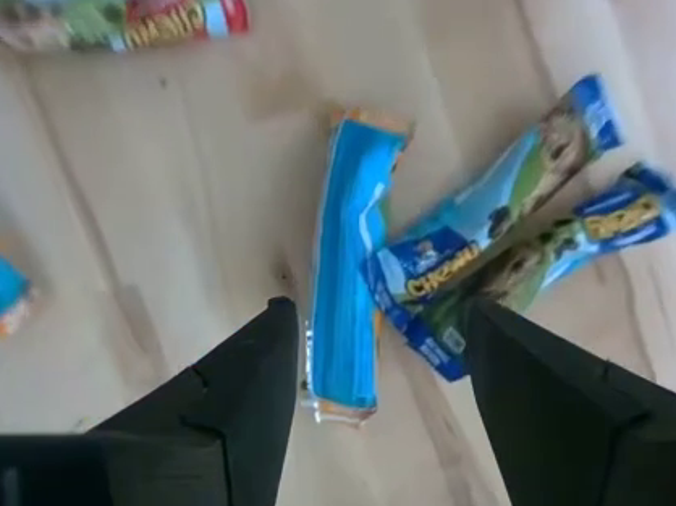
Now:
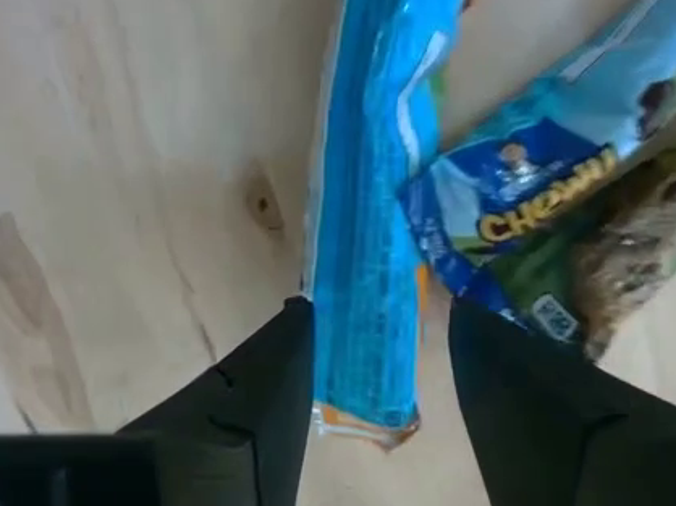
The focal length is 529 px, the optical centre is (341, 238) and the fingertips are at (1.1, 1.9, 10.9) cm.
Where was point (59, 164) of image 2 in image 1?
[167, 249]
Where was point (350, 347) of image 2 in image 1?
[335, 358]
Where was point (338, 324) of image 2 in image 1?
[328, 345]
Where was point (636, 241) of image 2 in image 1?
[495, 294]
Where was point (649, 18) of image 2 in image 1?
[495, 173]
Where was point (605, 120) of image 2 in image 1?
[473, 227]
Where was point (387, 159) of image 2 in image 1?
[353, 247]
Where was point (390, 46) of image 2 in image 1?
[354, 190]
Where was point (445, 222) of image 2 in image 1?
[388, 284]
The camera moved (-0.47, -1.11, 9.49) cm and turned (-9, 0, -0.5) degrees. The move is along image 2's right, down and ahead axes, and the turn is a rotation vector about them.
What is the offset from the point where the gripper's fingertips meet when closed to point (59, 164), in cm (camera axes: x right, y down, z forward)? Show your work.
Match in image 1: (167, 249)
Lens distortion: small
Corrected for the turn = (167, 249) rotated by (9, 0, 0.5) degrees = (166, 164)
Disparity in x = 166 − 59 = 107 px
Pixels from centre = 166 − 341 = -175 px
Depth = (focal length × move right − pixels from centre × move ahead) / disparity = (529 × (-0.47) − (-175) × 9.49) / 107 = (-248.63 − (-1660.75)) / 107 = 1412.12 / 107 = 13.2 cm
Right of the camera = (x − centre x) × depth / focal length = (59 − 341) × 13.2 / 529 = -7.0 cm
Down from the camera = (y − centre y) × depth / focal length = (164 − 238) × 13.2 / 529 = -1.8 cm
Offset = (right, down, depth) − fingertips = (-7.0, -1.8, 13.2) − (1.1, 1.9, 10.9) = (-8.1, -3.7, 2.3) cm
Is that point where the fingertips would close? no
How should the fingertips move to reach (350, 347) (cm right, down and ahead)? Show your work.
Match in image 1: (335, 358)
Lens distortion: small
Corrected for the turn = (335, 358) rotated by (9, 0, 0.5) degrees = (334, 273)
Disparity in y = 273 − 347 = -74 px
Pixels from centre = 273 − 238 = 35 px
Depth = (focal length × move down − pixels from centre × move ahead) / disparity = (529 × (-1.11) − 35 × 9.49) / (-74) = (-587.19 − 332.15) / (-74) = -919.34 / (-74) = 12.4 cm
Right of the camera = (x − centre x) × depth / focal length = (350 − 341) × 12.4 / 529 = 0.2 cm
Down from the camera = (y − centre y) × depth / focal length = (347 − 238) × 12.4 / 529 = 2.6 cm
Offset = (right, down, depth) − fingertips = (0.2, 2.6, 12.4) − (1.1, 1.9, 10.9) = (-0.9, 0.7, 1.5) cm
Is that point where the fingertips would close? maybe
